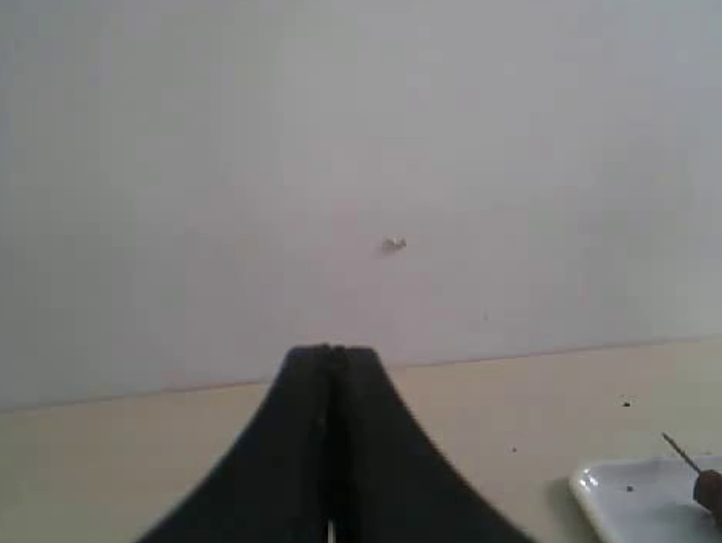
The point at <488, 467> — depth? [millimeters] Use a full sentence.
The point at <488, 467> sits 580 mm from the camera.

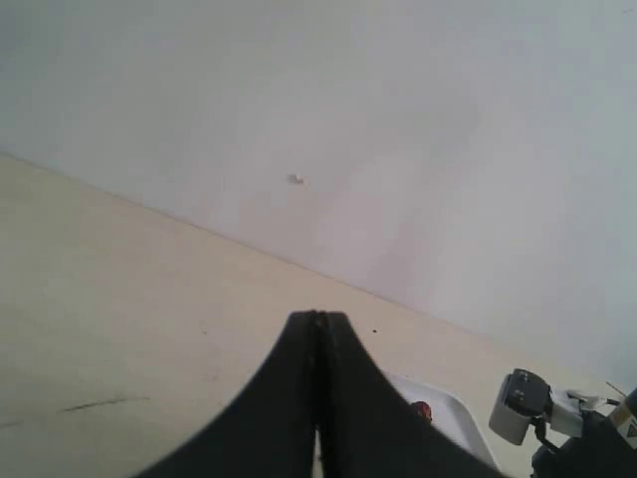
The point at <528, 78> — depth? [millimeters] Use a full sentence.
The point at <528, 78> sits 666 mm from the camera.

